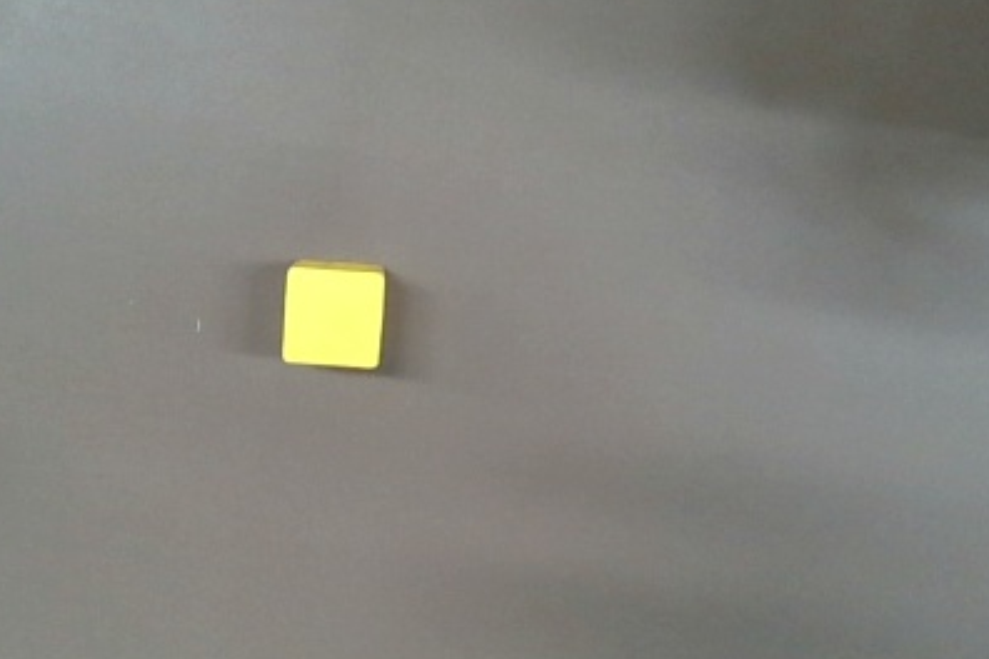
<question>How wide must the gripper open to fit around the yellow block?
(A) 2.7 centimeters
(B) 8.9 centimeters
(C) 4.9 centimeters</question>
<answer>(C) 4.9 centimeters</answer>
